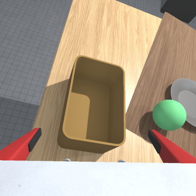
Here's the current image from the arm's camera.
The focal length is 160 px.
[request] Where along the depth axis is the ball at 169,114, counting from the camera in m? No need to be exact. Answer in a sentence.
[reply] The image puts the ball at 169,114 at a depth of 0.32 metres.
[request] Farther one, the spot at 22,88 or the bin at 94,107? Answer in a sentence.
[reply] Looking at the spot at 22,88 and the bin at 94,107, the one further back is the spot at 22,88.
[request] I want to know how far the plate at 195,103 is from the camera. In m, please. No need to be exact. Tell me briefly.
[reply] The scene depth at the plate at 195,103 is 0.44 metres.
[request] What distance is the spot at 21,49 from the camera at in m? No need to be exact. Answer in a sentence.
[reply] Along the camera's viewing axis, the spot at 21,49 is 1.18 metres out.
[request] What's the depth to the spot at 106,51 in m? No need to be exact. Answer in a sentence.
[reply] The spot at 106,51 appears at a camera distance of 0.43 metres.
[request] How far apart, point to point, are the ball at 169,114 and the bin at 94,107 in m? No need to be exact. Answer in a sentence.
[reply] The ball at 169,114 and the bin at 94,107 are 0.15 metres apart.
[request] Where along the depth axis is the spot at 80,5, counting from the camera in m? No need to be exact. Answer in a sentence.
[reply] The camera sees the spot at 80,5 at a depth of 0.48 metres.
